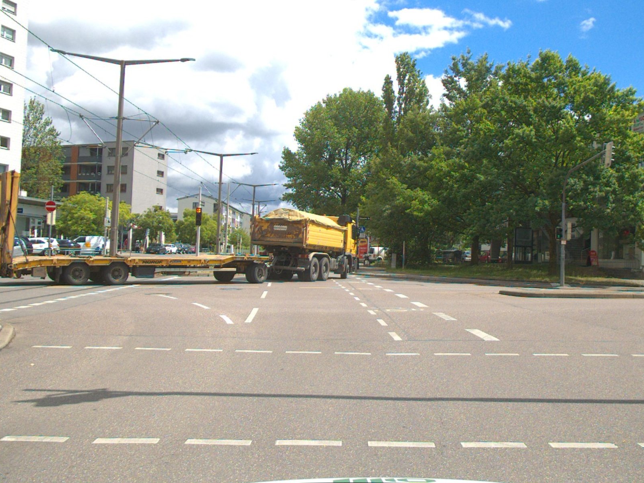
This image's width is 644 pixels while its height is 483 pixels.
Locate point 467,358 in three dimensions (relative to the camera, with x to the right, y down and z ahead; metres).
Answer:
(1.95, 1.49, 8.64)

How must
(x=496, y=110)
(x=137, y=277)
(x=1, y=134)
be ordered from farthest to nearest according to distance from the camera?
(x=1, y=134), (x=496, y=110), (x=137, y=277)

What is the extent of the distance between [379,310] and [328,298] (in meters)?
3.53

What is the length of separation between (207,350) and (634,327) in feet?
26.3

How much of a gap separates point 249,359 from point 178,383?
5.36 feet

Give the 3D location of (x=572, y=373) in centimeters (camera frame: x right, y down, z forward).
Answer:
(297, 149, 759)

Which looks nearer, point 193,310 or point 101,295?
point 193,310

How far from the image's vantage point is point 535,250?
63.7 meters

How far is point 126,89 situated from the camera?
31.1 m

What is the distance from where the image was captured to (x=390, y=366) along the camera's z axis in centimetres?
806

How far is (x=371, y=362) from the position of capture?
831cm

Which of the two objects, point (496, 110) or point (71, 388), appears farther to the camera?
point (496, 110)

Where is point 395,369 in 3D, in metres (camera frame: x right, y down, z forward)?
(0.90, 1.48, 7.89)

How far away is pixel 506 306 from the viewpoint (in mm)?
16547

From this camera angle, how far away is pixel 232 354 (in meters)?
8.79

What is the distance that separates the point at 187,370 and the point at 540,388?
13.1 feet

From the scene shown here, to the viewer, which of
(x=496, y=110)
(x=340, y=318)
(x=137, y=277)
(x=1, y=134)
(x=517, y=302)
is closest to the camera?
(x=340, y=318)

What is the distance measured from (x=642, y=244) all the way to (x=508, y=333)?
26.8 metres

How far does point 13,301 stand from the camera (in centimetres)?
1634

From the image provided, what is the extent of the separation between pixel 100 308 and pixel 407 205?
30.3 meters

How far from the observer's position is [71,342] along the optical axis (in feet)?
31.8

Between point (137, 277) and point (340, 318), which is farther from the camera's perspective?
point (137, 277)

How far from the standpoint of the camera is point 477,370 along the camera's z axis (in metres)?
7.83
